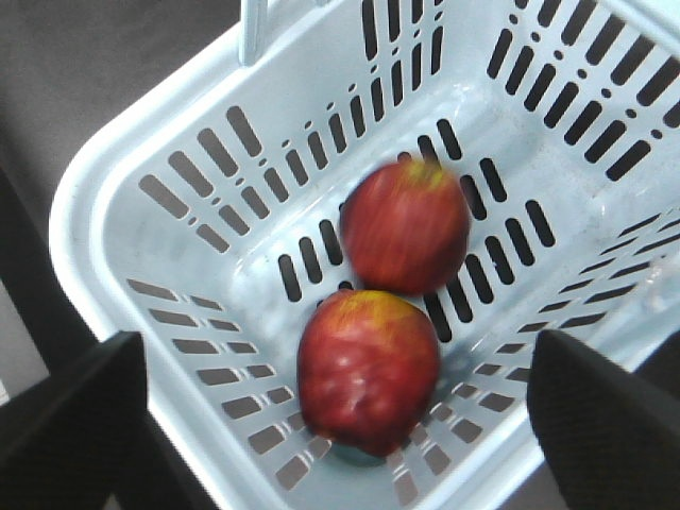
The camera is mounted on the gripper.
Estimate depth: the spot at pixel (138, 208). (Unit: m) Approximately 0.229 metres.
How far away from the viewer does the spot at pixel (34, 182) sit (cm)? Estimated at 38.0 centimetres.
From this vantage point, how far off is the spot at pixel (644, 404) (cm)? Roughly 8.6 centimetres.
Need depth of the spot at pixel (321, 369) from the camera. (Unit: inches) It's roughly 9.9 inches from the lens.
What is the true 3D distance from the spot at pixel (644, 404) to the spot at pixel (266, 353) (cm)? 25.3 centimetres or so.
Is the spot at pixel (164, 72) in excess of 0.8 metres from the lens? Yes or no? No
